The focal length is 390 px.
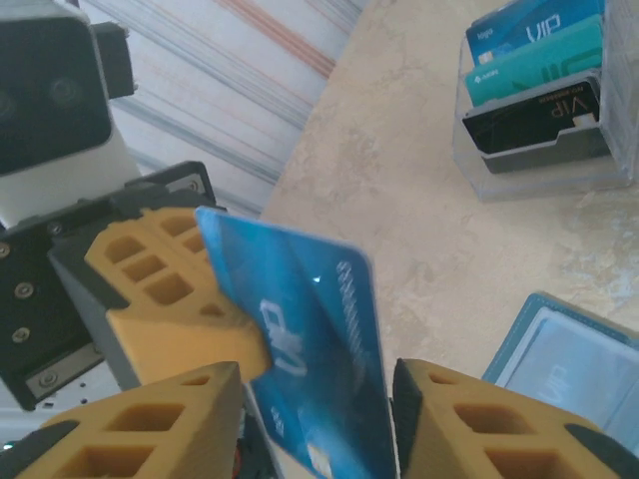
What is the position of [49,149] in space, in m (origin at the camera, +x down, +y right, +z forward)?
(-0.028, -0.086, 0.125)

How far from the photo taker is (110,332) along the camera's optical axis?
0.106 meters

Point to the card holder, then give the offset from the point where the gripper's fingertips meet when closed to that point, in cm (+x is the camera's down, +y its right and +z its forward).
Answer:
(574, 364), offset (3.7, 14.3, 12.3)

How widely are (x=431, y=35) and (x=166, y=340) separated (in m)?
0.485

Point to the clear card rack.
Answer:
(540, 157)

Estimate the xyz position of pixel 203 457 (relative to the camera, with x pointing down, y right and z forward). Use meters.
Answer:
(0.036, -0.018, 0.063)

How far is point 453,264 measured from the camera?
0.322 m

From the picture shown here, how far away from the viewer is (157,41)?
0.602 meters

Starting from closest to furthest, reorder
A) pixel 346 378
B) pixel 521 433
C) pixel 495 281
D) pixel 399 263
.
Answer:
pixel 521 433
pixel 346 378
pixel 495 281
pixel 399 263

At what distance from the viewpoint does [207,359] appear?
0.334 ft

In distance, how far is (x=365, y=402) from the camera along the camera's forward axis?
0.082 m

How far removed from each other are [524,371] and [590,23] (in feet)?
0.693

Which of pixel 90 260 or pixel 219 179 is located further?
pixel 219 179

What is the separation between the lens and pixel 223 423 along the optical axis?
2.94 inches

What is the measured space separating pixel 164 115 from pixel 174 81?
0.056m

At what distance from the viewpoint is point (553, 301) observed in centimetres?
24.8

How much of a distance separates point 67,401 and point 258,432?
20.1cm

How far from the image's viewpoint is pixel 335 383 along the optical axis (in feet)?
0.285

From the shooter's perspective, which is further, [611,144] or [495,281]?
[495,281]
